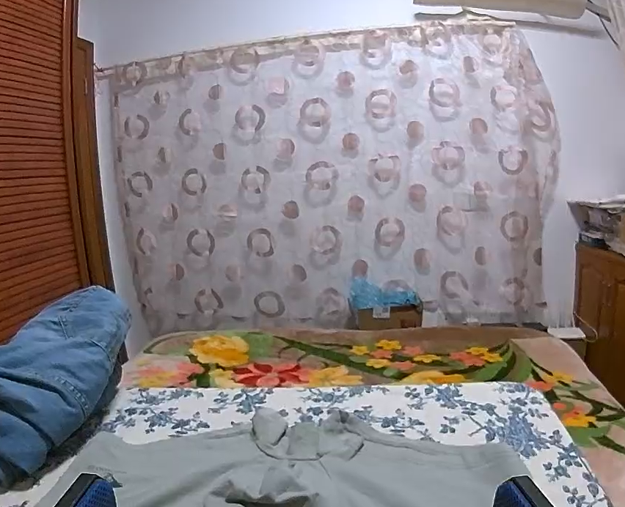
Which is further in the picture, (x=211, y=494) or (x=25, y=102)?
(x=25, y=102)

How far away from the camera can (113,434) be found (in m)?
0.347

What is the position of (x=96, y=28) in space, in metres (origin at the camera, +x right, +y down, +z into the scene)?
(-1.234, -1.421, 2.345)

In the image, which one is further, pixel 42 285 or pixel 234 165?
pixel 234 165

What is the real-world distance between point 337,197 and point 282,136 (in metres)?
0.397

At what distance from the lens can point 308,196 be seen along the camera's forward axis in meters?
2.184

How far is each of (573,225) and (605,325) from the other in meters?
0.503

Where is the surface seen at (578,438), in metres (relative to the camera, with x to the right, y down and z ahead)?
(0.505, 0.317, 0.719)

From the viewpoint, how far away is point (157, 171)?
7.499 feet

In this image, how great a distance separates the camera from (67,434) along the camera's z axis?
1.066 ft

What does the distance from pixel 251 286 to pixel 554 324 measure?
147.3 cm

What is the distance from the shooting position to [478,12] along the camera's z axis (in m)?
1.974

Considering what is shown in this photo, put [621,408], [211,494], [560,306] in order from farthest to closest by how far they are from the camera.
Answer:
[560,306], [621,408], [211,494]

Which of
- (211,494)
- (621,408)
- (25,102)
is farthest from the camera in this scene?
(25,102)

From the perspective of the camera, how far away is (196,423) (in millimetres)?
372

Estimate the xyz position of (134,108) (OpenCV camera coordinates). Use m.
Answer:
(-0.922, -0.817, 2.291)

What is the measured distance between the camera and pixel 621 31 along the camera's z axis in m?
1.609

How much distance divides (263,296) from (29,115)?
1.386m

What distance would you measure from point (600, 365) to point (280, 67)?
2.001m

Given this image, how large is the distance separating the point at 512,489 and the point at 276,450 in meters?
0.248

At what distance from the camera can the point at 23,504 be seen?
23.6 centimetres

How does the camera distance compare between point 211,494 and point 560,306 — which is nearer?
point 211,494

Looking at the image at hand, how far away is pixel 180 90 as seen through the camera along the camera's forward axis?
7.371 feet
